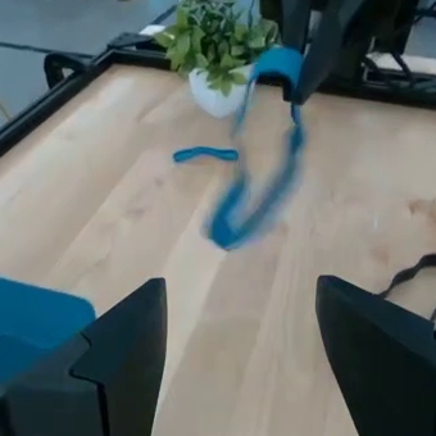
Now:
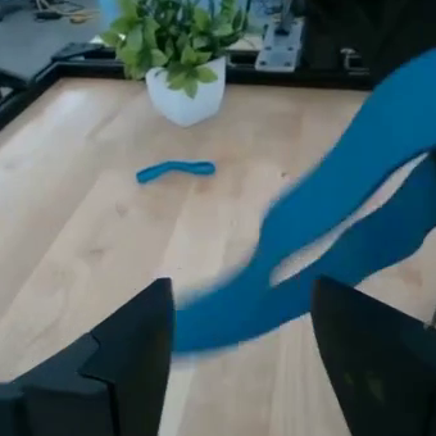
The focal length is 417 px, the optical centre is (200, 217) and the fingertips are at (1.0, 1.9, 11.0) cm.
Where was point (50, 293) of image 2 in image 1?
[101, 237]
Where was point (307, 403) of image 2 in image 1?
[282, 337]
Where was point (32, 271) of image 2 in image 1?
[88, 220]
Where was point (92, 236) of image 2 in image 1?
[135, 199]
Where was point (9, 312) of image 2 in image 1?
[69, 248]
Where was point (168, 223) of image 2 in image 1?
[196, 196]
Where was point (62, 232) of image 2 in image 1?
[111, 194]
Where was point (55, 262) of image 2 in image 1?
[106, 216]
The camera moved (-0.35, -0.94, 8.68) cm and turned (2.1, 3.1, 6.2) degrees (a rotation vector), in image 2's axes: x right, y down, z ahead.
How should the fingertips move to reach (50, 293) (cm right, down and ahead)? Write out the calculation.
Same point in image 1: (101, 237)
Lens distortion: small
Corrected for the turn = (101, 237) rotated by (-2.1, -3.1, -6.2) degrees = (80, 265)
Parallax in x = 80 - 50 = 30 px
Pixels from centre = 80 - 200 = -120 px
Depth = (focal length × move right - pixels from centre × move ahead) / parallax = (417 × (-0.35) - (-120) × 8.68) / 30 = (-145.95 - (-1041.6)) / 30 = 895.65 / 30 = 29.9 cm
Right of the camera = (x - centre x) × depth / focal length = (50 - 200) × 29.9 / 417 = -10.8 cm
Down from the camera = (y - centre y) × depth / focal length = (293 - 217) × 29.9 / 417 = 5.4 cm
From the fingertips = (right, down, depth) - fingertips = (-10.8, 5.4, 29.9) - (1.0, 1.9, 11.0) = (-11.8, 3.5, 18.9) cm
Between the fingers? no
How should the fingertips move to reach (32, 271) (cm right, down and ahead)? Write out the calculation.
Same point in image 1: (88, 220)
Lens distortion: small
Corrected for the turn = (88, 220) rotated by (-2.1, -3.1, -6.2) degrees = (65, 249)
Parallax in x = 65 - 32 = 33 px
Pixels from centre = 65 - 200 = -135 px
Depth = (focal length × move right - pixels from centre × move ahead) / parallax = (417 × (-0.35) - (-135) × 8.68) / 33 = (-145.95 - (-1171.8)) / 33 = 1025.85 / 33 = 31.1 cm
Right of the camera = (x - centre x) × depth / focal length = (32 - 200) × 31.1 / 417 = -12.5 cm
Down from the camera = (y - centre y) × depth / focal length = (271 - 217) × 31.1 / 417 = 4.0 cm
From the fingertips = (right, down, depth) - fingertips = (-12.5, 4.0, 31.1) - (1.0, 1.9, 11.0) = (-13.5, 2.1, 20.1) cm
Between the fingers? no
